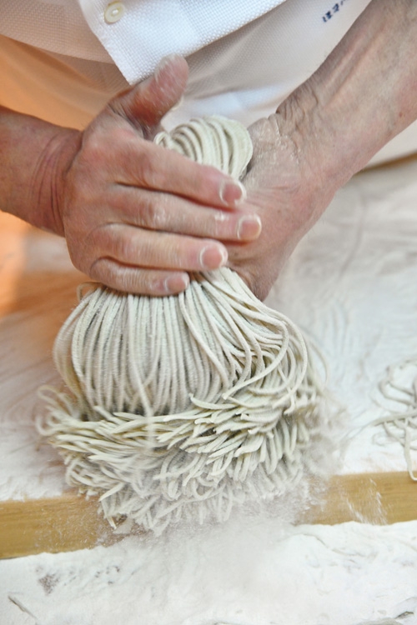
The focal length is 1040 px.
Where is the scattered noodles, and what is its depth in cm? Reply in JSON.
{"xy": [185, 387], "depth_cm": 58.9}
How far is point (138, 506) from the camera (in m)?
0.62
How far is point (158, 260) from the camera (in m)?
0.58
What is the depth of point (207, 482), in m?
0.61
